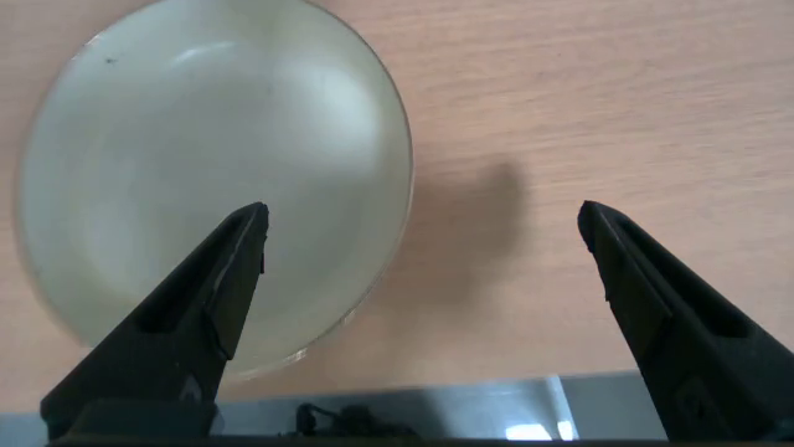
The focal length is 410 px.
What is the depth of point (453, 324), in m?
0.161
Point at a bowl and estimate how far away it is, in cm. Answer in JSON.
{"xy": [221, 107], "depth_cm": 18.8}
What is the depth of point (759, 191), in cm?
16.6
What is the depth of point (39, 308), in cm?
17.1
